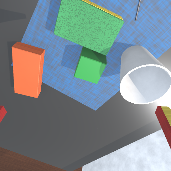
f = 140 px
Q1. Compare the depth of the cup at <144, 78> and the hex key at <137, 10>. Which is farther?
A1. cup

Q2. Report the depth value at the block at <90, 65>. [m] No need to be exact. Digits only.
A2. 0.29

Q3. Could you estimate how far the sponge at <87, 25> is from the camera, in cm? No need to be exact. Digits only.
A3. 26

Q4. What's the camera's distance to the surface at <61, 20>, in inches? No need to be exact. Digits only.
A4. 10

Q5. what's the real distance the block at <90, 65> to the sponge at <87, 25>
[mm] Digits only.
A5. 76

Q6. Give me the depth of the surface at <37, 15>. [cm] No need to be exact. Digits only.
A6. 29

